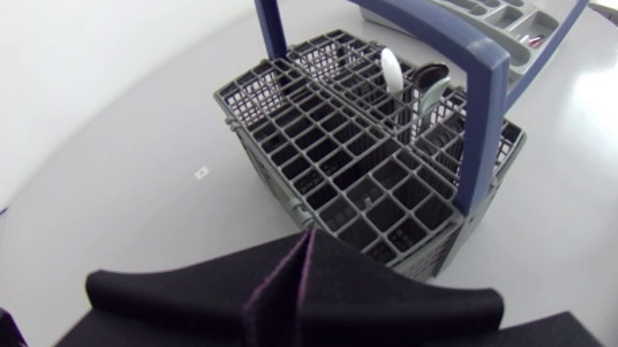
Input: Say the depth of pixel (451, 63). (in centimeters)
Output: Somewhere near 41.0 cm.
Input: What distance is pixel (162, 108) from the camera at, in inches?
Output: 19.4 in or so.
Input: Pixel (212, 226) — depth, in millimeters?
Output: The camera is 322 mm from pixel (212, 226).
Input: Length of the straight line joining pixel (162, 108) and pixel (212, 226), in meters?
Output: About 0.289 m.
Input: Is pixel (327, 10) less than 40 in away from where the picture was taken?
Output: Yes.
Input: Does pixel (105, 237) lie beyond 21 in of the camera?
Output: No.
